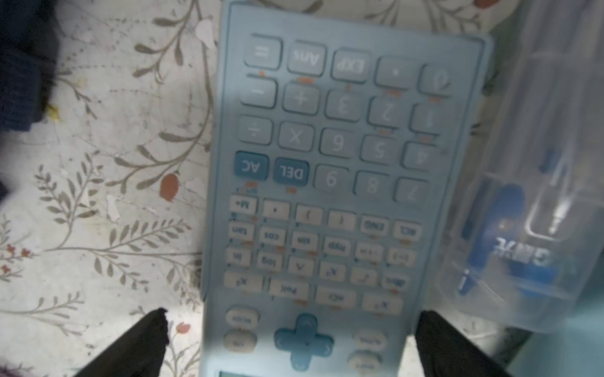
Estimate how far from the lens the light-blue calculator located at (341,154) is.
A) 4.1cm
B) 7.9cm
B
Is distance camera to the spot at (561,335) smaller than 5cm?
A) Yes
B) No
B
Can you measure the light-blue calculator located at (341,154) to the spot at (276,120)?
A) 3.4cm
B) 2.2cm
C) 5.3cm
B
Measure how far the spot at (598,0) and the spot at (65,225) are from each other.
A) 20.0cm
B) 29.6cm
A
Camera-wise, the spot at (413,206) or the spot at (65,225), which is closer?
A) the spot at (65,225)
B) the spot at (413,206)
B
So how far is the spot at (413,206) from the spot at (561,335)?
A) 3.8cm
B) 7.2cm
B
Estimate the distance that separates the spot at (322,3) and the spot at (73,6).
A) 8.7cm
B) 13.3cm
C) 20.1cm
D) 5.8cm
A
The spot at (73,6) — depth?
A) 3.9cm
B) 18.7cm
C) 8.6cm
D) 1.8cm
C
